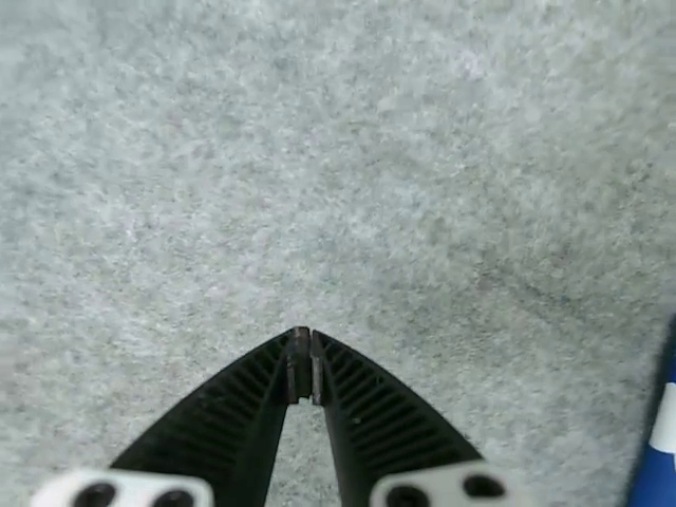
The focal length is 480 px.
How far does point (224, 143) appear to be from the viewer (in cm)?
15.5

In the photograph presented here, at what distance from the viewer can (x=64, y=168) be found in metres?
0.160

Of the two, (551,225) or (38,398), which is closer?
(551,225)

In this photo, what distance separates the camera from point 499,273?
0.157 meters

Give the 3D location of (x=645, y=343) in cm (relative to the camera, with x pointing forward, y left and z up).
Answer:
(15.8, -10.5, -3.1)

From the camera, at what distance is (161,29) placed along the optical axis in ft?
0.489

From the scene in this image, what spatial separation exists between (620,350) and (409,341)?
0.226ft

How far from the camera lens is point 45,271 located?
0.550ft

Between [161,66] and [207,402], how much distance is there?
107 millimetres

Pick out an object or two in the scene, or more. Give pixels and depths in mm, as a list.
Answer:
- blue shirt [660,443]: 160 mm

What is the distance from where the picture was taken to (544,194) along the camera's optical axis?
15.1cm

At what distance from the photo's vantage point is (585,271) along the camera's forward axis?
0.508 feet

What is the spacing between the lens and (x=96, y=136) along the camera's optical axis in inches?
6.19

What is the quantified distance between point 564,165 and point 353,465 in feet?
0.376

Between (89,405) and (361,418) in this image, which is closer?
(361,418)

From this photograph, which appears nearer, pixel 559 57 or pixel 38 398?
pixel 559 57

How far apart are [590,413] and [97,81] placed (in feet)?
0.641

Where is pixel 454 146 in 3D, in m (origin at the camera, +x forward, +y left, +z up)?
(0.150, -0.040, 0.032)
